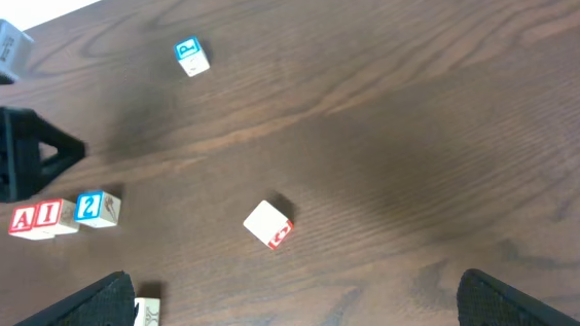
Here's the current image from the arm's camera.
the red-and-white block at (267,223) lateral offset from jaws ... Left by 2.2 cm
the red-lettered block at (23,229) lateral offset from jaws ... Left by 28.1 cm
forward distance from the fingertips along the gripper's pointing direction to the red-and-white block at (267,223) ... 18.3 cm
viewer distance to the red-lettered block at (23,229) ... 34.4 cm
